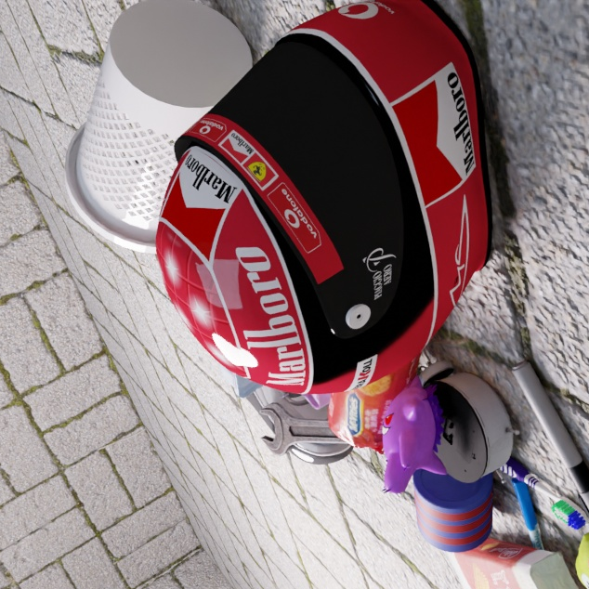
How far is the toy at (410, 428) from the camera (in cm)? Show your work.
Edge pixels: (404, 389), (405, 489)
Actual size ≈ 8.7 cm
Size in pixels = √((405 - 404)² + (489 - 389)²) = 100 px
Focal length ≈ 850 px
Distance from the camera = focal length · actual size / size in pixels = 850 · 8.7 / 100 = 73.9 cm
